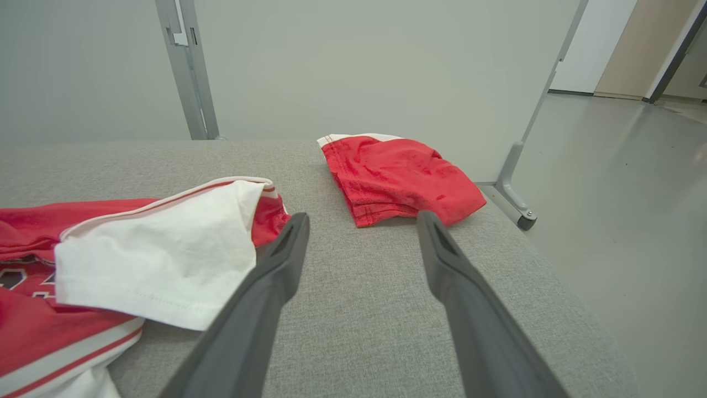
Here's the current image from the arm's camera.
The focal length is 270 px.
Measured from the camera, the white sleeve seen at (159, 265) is 6.9in away.
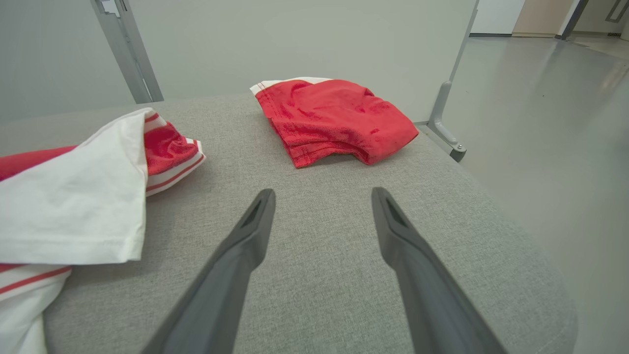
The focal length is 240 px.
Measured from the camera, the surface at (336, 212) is 8.9in away.
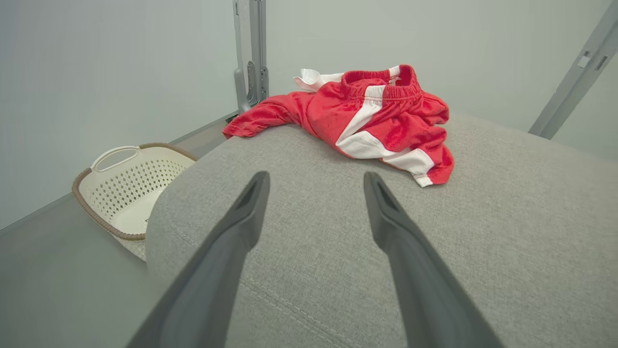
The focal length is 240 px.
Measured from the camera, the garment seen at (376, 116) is 11.0in away.
